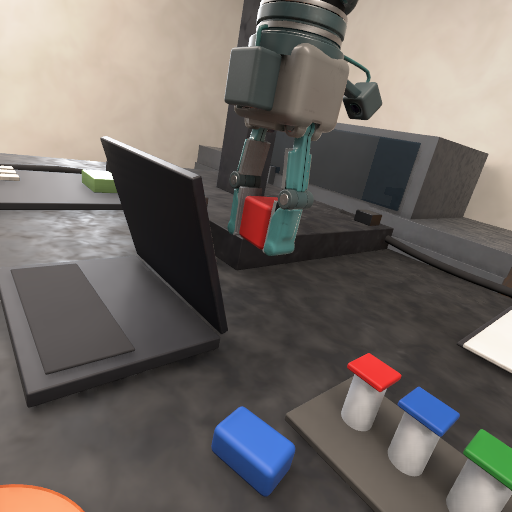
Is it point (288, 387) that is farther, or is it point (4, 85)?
point (4, 85)

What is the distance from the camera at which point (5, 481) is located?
8.41 inches

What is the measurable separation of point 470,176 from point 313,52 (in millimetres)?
2314

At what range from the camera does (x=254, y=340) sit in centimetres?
40.8

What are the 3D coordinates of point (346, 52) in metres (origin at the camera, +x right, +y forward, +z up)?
(0.792, 2.980, 1.782)

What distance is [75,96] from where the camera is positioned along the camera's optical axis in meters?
2.70

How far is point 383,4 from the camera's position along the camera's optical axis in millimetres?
2698

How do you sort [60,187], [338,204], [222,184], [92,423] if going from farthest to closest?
1. [338,204]
2. [222,184]
3. [60,187]
4. [92,423]

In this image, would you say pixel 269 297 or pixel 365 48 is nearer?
pixel 269 297

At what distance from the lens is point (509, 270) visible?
1.45m

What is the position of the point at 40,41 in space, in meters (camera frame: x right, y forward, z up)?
(-1.547, 2.443, 1.540)

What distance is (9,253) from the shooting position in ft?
1.63

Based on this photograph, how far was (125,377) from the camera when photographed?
31.4 centimetres

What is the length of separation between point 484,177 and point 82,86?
3054 millimetres

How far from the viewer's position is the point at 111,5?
2624 millimetres

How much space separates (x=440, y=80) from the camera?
2.44 m

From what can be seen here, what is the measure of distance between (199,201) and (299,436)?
8.54 inches

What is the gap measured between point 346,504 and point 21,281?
1.317 feet

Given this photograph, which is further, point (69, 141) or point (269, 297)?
point (69, 141)

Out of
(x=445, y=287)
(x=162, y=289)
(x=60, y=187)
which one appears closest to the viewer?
(x=162, y=289)

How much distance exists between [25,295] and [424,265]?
82.4 cm

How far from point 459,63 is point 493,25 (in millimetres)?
252

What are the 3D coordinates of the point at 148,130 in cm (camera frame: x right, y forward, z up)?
(-99.7, 315.8, 116.4)
